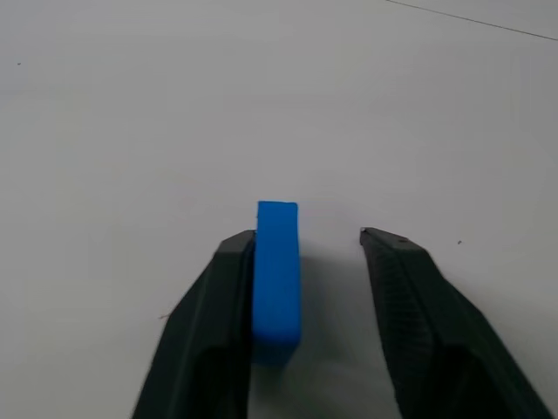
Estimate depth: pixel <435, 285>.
approx. 6.6 cm

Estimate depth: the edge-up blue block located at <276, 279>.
approx. 7.5 cm

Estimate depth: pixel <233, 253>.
approx. 7.5 cm

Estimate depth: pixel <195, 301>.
approx. 6.5 cm

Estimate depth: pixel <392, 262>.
approx. 7.5 cm

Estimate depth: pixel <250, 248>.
approx. 8.2 cm

